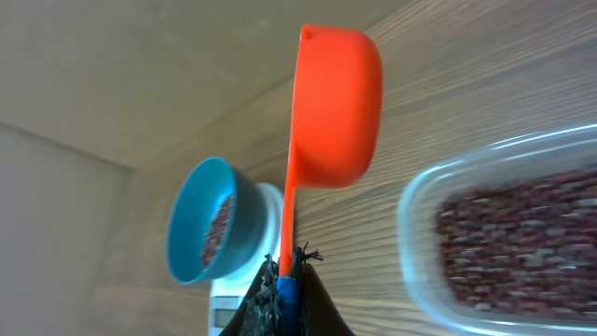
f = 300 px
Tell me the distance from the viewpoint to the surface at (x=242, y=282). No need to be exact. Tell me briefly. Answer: The z-distance from the camera to the surface at (x=242, y=282) is 16 inches.
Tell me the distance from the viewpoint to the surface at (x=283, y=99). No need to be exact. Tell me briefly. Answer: The z-distance from the camera to the surface at (x=283, y=99) is 21 inches.
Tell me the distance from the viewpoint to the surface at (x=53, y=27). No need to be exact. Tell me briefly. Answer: The z-distance from the camera to the surface at (x=53, y=27) is 19 inches.
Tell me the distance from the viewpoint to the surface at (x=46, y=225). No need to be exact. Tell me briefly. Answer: The z-distance from the camera to the surface at (x=46, y=225) is 34 inches.
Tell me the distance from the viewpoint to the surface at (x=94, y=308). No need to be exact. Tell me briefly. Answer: The z-distance from the camera to the surface at (x=94, y=308) is 33 inches.
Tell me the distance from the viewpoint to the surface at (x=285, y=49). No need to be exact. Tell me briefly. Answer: The z-distance from the camera to the surface at (x=285, y=49) is 20 inches.
